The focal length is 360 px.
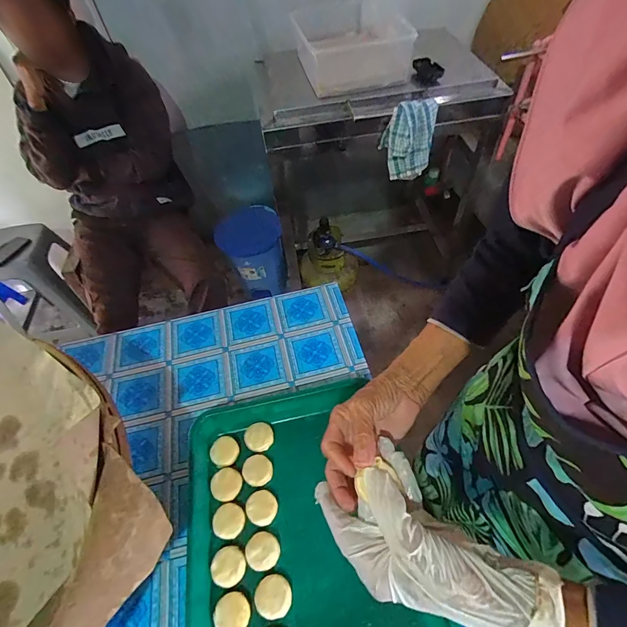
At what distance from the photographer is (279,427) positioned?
53.0 centimetres

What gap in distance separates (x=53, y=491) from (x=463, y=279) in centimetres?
50.8

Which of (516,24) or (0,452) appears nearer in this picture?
(0,452)

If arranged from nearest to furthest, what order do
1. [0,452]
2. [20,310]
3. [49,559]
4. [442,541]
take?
[442,541] → [49,559] → [0,452] → [20,310]

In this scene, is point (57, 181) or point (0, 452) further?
point (57, 181)

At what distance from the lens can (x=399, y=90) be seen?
0.969 meters

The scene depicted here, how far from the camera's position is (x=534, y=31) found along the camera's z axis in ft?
3.894

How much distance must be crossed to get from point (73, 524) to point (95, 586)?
0.092m

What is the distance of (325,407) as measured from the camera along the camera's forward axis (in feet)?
1.762

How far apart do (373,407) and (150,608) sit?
0.360 meters

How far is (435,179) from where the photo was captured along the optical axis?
170.6 centimetres

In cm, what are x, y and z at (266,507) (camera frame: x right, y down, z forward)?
(-6.0, 24.8, 46.1)

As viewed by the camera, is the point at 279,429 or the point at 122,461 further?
the point at 279,429

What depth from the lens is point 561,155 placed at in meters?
0.201

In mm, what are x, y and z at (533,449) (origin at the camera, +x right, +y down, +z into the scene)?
(212, 131, 349)

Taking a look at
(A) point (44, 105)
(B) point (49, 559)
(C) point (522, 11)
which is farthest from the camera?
(C) point (522, 11)

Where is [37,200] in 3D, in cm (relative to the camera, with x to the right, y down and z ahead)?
(-111.3, -45.8, 145.9)

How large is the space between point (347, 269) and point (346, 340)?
86.4 centimetres

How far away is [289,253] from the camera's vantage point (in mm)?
2057

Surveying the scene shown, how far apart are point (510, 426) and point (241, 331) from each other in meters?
0.440

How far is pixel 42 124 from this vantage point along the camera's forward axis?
3.466 ft

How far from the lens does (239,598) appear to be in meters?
0.411

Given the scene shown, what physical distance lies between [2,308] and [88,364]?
3.897ft
